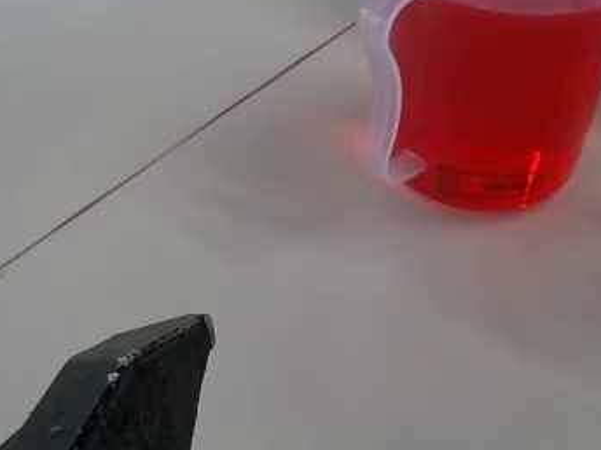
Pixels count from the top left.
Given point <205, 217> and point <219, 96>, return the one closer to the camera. Point <205, 217>
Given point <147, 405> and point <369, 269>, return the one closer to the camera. Point <147, 405>
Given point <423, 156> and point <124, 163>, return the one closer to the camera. Point <423, 156>
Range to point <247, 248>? 24.9 centimeters
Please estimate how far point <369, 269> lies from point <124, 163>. 11.1 centimeters
